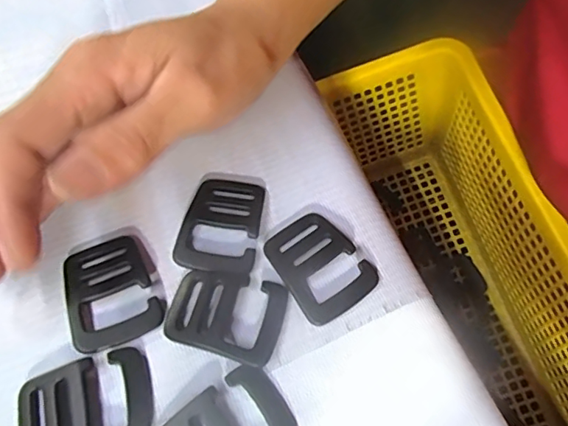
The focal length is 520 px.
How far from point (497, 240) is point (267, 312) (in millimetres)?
208

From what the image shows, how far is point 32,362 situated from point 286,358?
0.093 meters

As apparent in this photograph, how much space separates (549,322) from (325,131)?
0.619 ft

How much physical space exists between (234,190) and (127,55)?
0.073 metres

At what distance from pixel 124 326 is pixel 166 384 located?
27 mm

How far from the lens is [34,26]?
286 millimetres

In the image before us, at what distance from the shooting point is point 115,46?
182mm

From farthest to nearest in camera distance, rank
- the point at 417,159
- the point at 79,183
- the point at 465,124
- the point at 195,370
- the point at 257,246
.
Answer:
1. the point at 417,159
2. the point at 465,124
3. the point at 257,246
4. the point at 195,370
5. the point at 79,183

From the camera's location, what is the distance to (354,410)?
186mm

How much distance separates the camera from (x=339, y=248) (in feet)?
0.690

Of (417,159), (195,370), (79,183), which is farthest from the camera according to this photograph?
(417,159)

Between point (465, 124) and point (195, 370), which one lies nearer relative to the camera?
point (195, 370)

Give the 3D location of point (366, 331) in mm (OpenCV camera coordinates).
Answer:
(32, 45, 199)

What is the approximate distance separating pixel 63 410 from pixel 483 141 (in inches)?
10.87

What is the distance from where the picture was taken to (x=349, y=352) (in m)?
0.196

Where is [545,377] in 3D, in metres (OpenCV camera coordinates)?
(0.174, 0.110, 0.338)

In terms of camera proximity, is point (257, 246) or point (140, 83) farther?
point (257, 246)

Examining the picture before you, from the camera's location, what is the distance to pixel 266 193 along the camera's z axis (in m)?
0.230

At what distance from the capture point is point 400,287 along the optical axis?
0.208 meters

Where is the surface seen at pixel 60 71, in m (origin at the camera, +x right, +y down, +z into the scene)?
(-0.075, -0.047, 0.180)

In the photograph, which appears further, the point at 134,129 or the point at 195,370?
the point at 195,370

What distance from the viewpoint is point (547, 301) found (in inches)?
12.03

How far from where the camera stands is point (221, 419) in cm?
18.4
